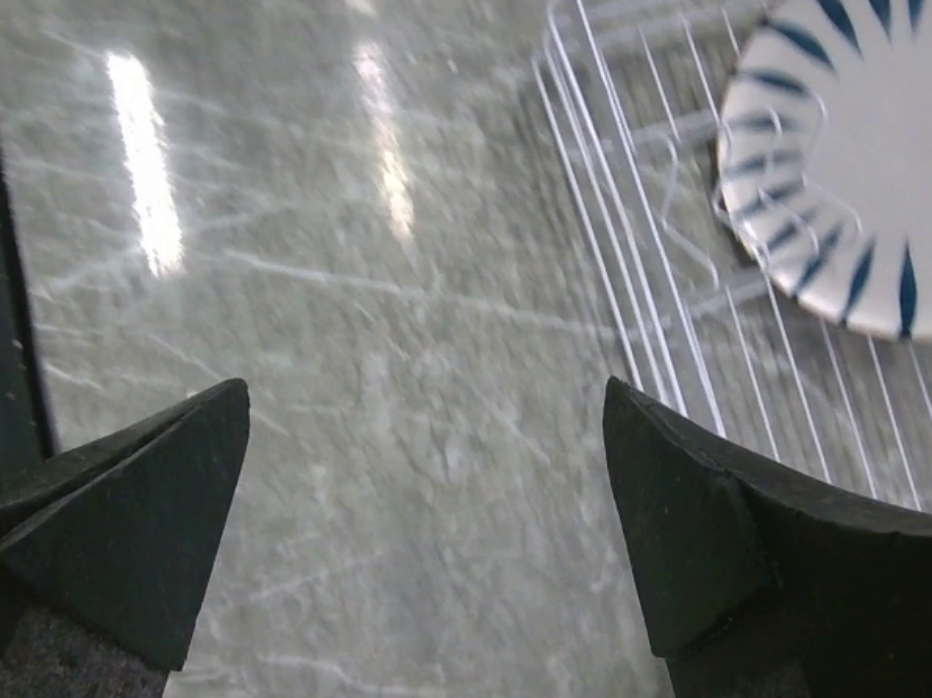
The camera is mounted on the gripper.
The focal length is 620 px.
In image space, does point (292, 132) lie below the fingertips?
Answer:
no
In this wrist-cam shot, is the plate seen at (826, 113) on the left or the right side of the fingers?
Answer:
right
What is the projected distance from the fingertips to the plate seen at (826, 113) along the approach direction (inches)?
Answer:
8.7
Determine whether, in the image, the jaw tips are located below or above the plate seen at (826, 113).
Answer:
below
